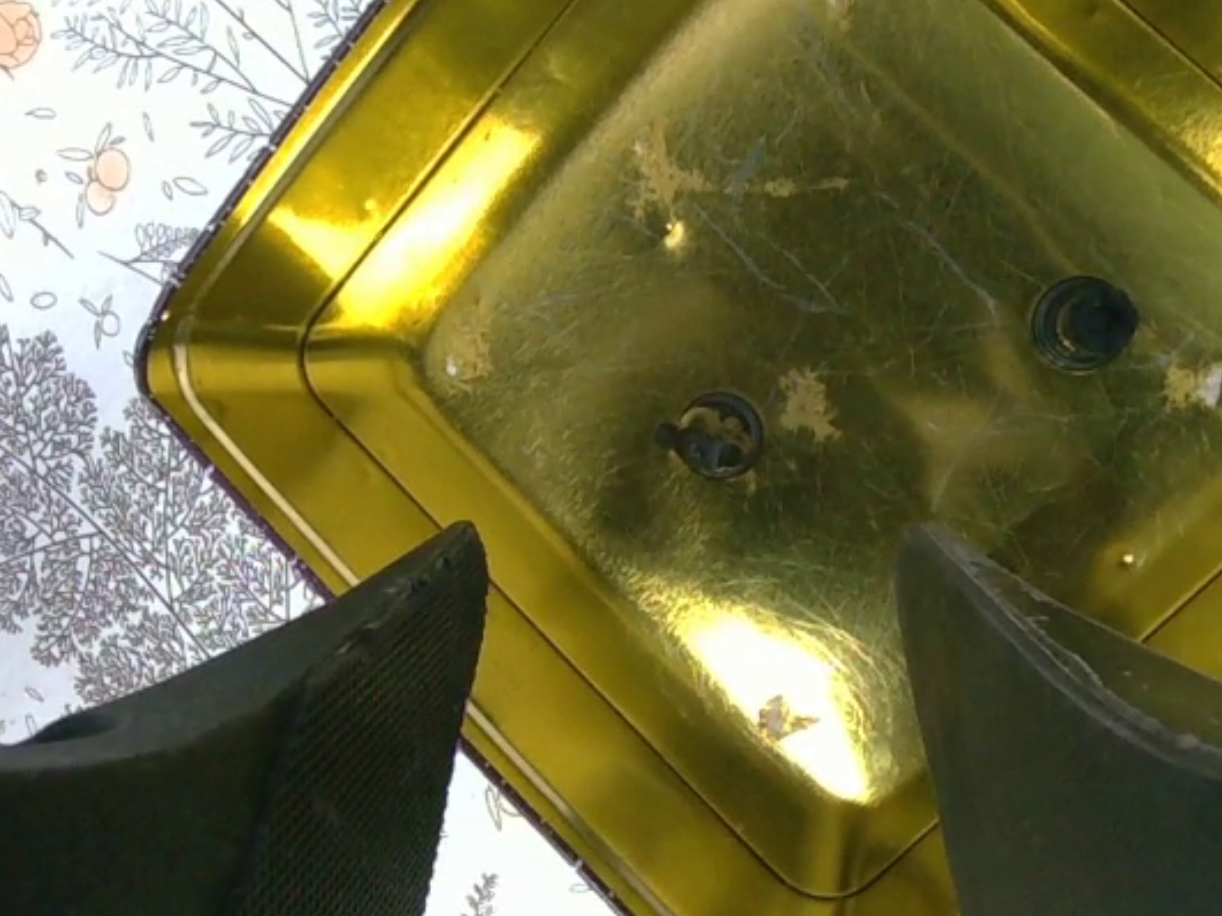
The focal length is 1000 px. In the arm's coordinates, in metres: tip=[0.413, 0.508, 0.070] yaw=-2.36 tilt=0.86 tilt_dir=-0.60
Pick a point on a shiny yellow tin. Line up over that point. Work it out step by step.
Shiny yellow tin: pixel (751, 109)
Where the gripper would land: (752, 503)
Error right in the picture ≈ 0.000 m
Error up in the picture ≈ 0.078 m
Picture right, in the arm's axes = (cos(yaw), sin(yaw)) = (cos(-2.36), sin(-2.36)) = (-0.710, -0.704)
Picture up, in the arm's axes = (-sin(yaw), cos(yaw)) = (0.704, -0.710)
Move = error right * picture right + error up * picture up = 0.000 * (-0.710, -0.704) + 0.078 * (0.704, -0.710) = (0.055, -0.055) m
Goal = tip + move = (0.413, 0.508) + (0.055, -0.055) = (0.468, 0.453) m
Length of the move = sqrt(0.055^2 + (-0.055)^2) = 0.078 m
Lined up already (within 0.02 m)? 0.078 >= 0.02, so no
